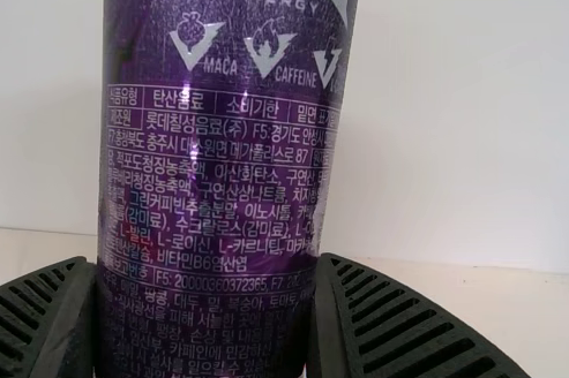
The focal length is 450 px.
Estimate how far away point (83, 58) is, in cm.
18.8
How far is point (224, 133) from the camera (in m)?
0.086
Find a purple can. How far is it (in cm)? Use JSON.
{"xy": [211, 193], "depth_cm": 8.8}
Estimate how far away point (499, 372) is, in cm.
7.7
